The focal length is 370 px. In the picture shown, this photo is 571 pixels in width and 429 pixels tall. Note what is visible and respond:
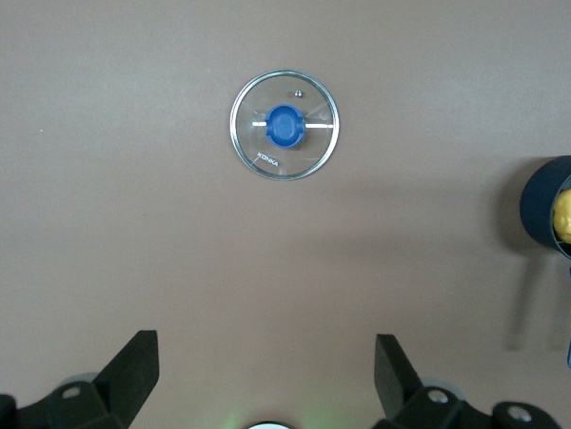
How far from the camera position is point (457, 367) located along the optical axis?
687 mm

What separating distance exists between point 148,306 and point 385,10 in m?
0.628

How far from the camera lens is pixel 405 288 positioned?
0.653 metres

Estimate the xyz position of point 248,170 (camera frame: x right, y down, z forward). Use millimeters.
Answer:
(-60, -73, 610)

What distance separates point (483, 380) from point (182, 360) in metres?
0.573

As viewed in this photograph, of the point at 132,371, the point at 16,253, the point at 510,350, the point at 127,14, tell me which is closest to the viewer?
the point at 132,371

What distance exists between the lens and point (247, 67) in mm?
577

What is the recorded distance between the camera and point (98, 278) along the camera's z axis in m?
0.649

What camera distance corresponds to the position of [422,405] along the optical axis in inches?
3.97

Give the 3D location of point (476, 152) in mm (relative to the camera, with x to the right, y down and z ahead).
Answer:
(316, -103, 604)

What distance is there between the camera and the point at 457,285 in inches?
25.69

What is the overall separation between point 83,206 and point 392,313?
0.569 m

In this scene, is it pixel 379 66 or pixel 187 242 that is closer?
pixel 379 66

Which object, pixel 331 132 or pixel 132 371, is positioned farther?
pixel 331 132

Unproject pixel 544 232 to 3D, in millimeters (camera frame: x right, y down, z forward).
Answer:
(406, 28, 567)

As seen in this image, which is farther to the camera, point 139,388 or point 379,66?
point 379,66

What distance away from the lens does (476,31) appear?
22.27 inches

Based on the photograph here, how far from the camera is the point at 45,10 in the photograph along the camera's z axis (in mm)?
560

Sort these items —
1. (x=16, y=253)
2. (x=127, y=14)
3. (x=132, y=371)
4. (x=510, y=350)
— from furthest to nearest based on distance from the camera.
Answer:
1. (x=510, y=350)
2. (x=16, y=253)
3. (x=127, y=14)
4. (x=132, y=371)

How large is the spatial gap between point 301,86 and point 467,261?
1.365 ft

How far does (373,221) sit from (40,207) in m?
0.564

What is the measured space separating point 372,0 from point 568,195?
425 millimetres

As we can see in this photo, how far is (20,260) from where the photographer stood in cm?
64.1
